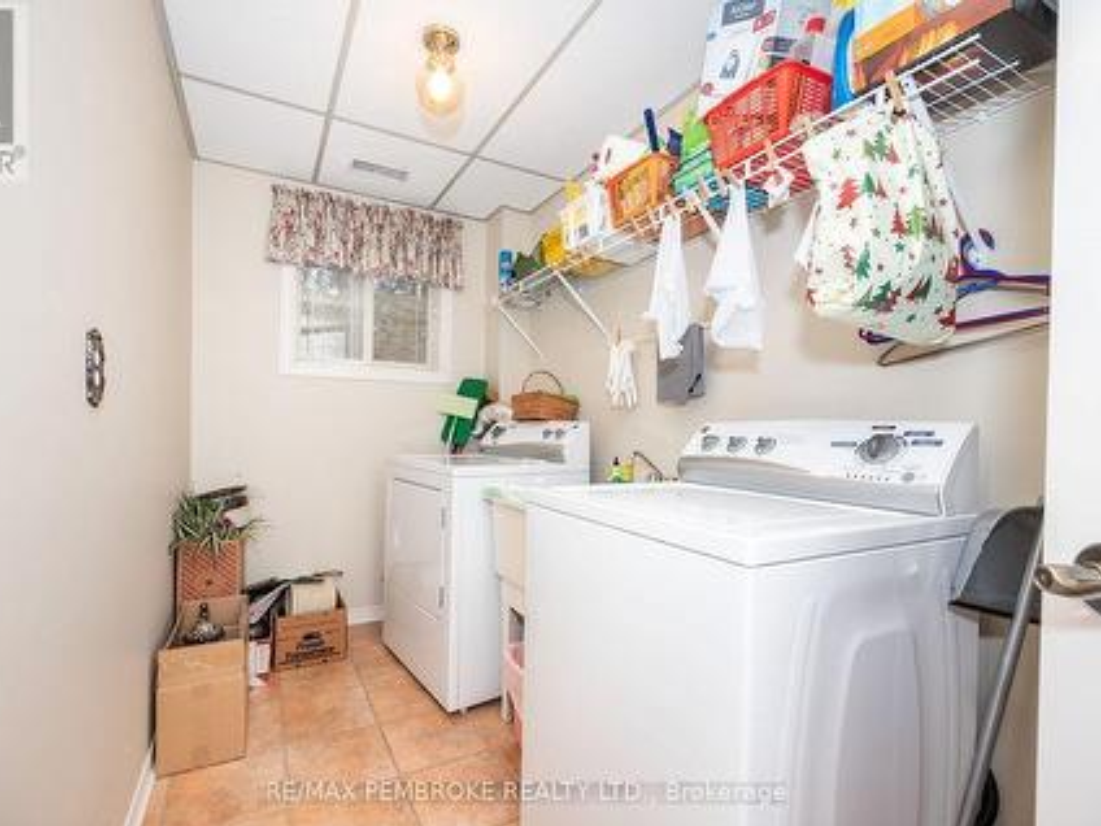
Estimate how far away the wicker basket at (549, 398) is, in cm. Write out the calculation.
Endpoints: (509, 401), (579, 401)
Actual span ≈ 35.8 cm
Span in pixels = 579 - 509 = 70 px
Focal length ≈ 520 px
Distance from the camera = focal length * actual span / span in pixels = 520 * 35.8 / 70 = 265.9 cm
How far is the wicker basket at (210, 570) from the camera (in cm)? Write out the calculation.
Endpoints: (174, 570), (244, 570)
Actual span ≈ 31.3 cm
Span in pixels = 244 - 174 = 70 px
Distance from the camera = focal length * actual span / span in pixels = 520 * 31.3 / 70 = 232.5 cm
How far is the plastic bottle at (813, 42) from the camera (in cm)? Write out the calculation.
Endpoints: (817, 13), (817, 68)
Actual span ≈ 14.2 cm
Span in pixels = 68 - 13 = 55 px
Distance from the camera = focal length * actual span / span in pixels = 520 * 14.2 / 55 = 134.3 cm
